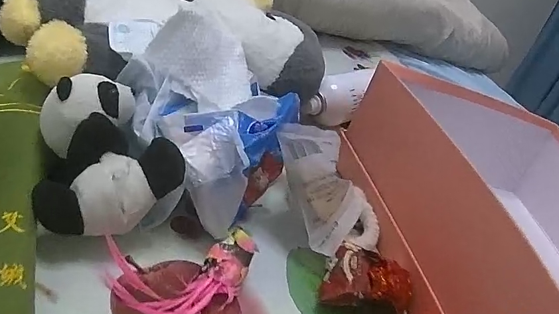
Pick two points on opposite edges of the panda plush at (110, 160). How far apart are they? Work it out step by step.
Real span ≈ 9.9 cm
Edge pixels: (102, 235), (119, 83)
Apparent span = √((119 − 102)² + (235 − 83)²) = 153 px
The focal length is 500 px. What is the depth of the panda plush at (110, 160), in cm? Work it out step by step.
Depth = focal length × real span / apparent span = 500 × 9.9 / 153 = 32.4 cm
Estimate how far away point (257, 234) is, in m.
0.389
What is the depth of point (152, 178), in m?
0.315
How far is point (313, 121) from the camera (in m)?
0.546
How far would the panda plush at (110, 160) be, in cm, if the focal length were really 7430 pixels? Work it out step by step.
Depth = focal length × real span / apparent span = 7430 × 9.9 / 153 = 480.8 cm
